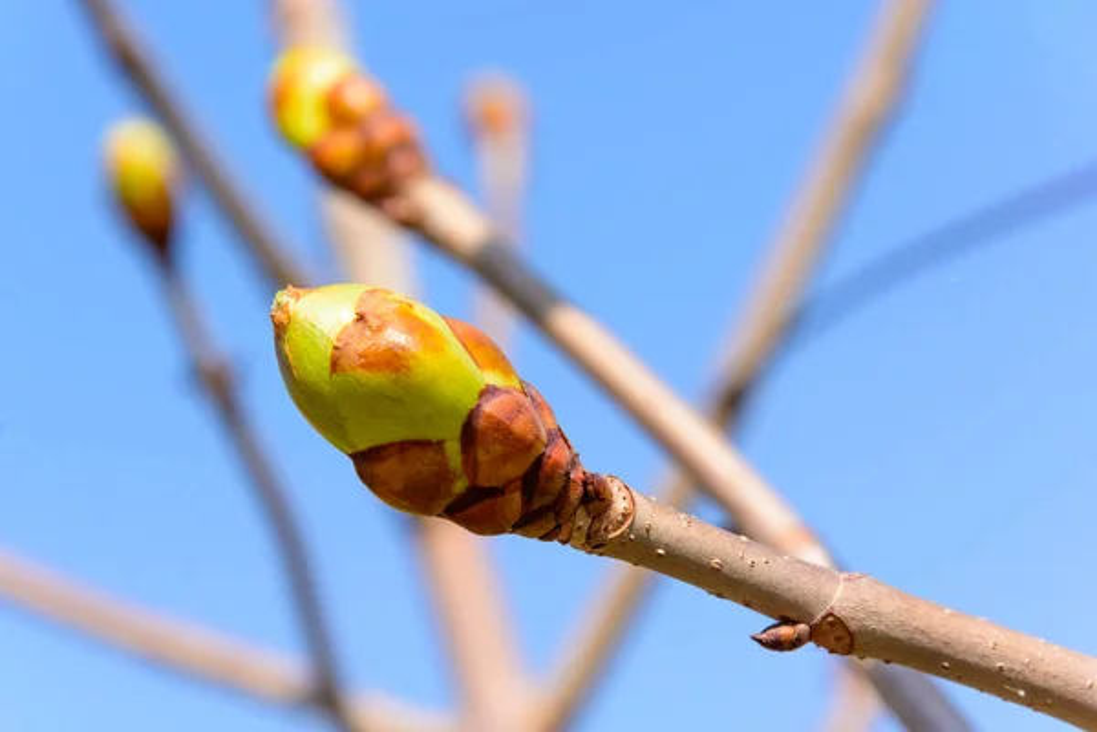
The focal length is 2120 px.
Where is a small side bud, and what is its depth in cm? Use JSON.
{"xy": [143, 178], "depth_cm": 33.4}
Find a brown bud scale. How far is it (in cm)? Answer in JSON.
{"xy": [408, 474], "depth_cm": 15.4}
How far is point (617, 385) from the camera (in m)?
0.210
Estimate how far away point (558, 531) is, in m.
0.158
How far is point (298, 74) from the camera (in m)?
0.248
